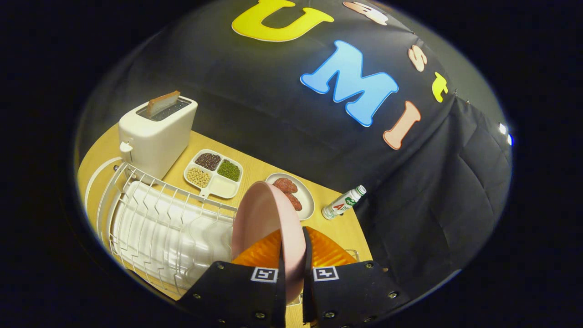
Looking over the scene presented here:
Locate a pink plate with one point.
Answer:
(266, 218)

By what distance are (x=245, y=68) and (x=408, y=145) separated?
2.922 feet

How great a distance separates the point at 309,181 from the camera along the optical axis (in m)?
0.677

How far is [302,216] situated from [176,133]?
0.444 meters

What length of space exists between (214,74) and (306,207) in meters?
0.614

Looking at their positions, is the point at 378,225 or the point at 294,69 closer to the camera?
the point at 294,69

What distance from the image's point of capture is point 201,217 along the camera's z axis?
26.5 cm

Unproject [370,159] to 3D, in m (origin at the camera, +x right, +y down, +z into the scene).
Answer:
(0.379, -0.060, 0.690)

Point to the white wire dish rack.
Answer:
(159,223)

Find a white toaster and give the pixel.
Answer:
(155,136)

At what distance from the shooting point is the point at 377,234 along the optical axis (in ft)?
2.472

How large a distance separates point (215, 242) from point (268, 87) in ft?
1.697

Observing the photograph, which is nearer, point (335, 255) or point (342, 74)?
point (335, 255)

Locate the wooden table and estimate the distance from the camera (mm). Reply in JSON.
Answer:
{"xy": [255, 171], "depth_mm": 516}

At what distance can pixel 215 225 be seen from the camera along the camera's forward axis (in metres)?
0.274

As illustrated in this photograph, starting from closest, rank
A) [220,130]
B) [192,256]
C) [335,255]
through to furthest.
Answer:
[335,255] → [192,256] → [220,130]

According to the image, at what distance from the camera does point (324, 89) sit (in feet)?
1.450

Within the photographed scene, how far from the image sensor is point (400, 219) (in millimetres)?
685

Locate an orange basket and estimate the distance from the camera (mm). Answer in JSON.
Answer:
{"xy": [328, 253], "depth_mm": 88}

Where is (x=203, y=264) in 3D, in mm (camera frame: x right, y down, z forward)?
(-174, 205, 184)

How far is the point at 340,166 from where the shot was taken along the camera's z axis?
0.690m

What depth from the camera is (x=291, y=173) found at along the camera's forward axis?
67.1cm
